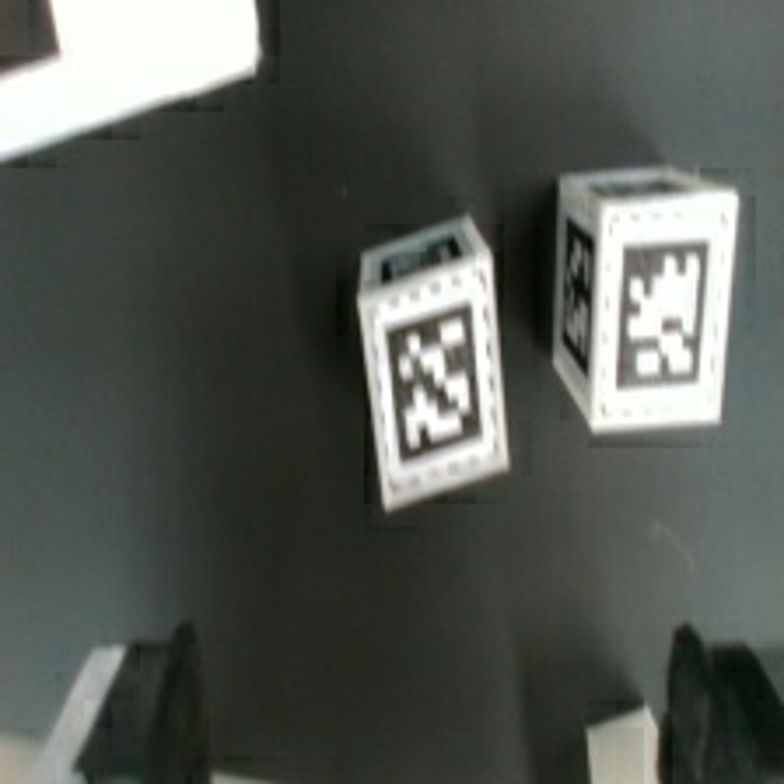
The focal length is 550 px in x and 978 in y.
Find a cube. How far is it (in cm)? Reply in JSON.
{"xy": [425, 299], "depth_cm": 12.4}
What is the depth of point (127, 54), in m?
0.141
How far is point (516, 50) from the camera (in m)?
0.144
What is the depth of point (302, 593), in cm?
16.9
